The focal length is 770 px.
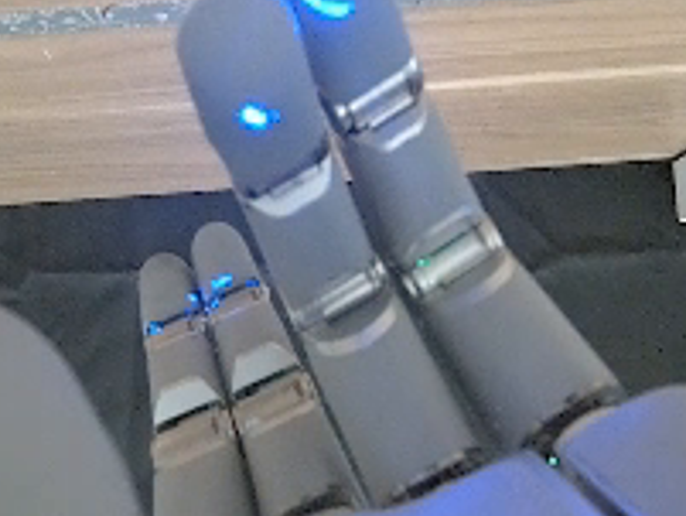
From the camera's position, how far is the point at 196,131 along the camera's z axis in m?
0.447

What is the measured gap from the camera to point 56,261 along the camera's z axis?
567 millimetres

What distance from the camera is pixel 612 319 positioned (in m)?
0.579

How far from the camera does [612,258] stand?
0.588 meters

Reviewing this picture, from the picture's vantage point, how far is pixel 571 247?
586 mm

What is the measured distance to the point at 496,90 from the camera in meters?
0.428

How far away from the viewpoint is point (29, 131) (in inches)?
16.58

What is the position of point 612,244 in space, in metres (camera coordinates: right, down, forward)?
(0.199, -0.006, 0.590)

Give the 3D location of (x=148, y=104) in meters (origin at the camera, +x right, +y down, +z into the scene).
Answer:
(-0.102, -0.071, 0.400)

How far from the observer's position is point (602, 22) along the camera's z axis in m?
0.364

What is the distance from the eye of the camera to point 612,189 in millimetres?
597

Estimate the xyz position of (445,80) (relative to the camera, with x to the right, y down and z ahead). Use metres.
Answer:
(0.051, -0.083, 0.412)
